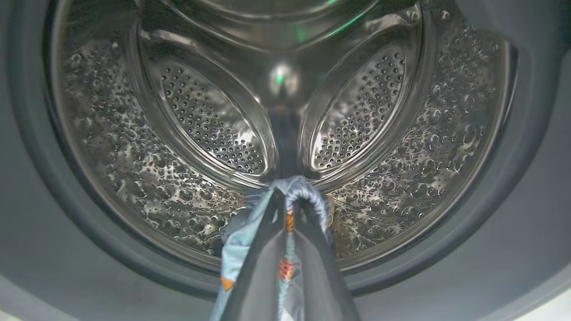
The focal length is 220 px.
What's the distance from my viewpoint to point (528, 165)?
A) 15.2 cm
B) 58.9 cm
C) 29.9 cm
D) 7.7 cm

A)

